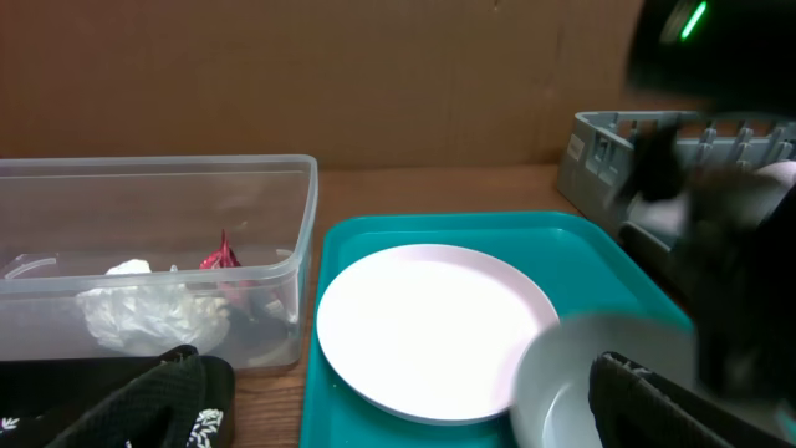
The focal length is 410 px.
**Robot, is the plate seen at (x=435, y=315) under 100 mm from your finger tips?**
No

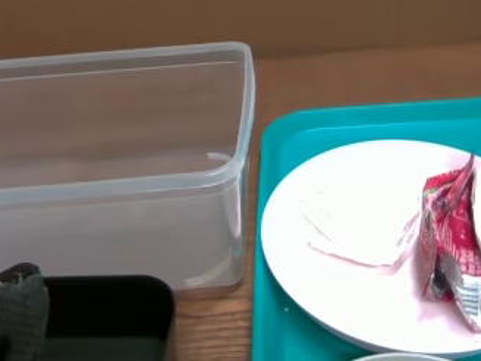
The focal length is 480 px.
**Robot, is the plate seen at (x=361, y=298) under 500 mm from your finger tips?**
Yes

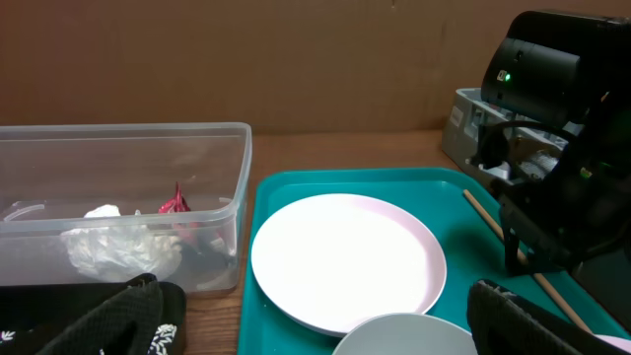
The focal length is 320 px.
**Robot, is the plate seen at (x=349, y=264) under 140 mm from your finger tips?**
No

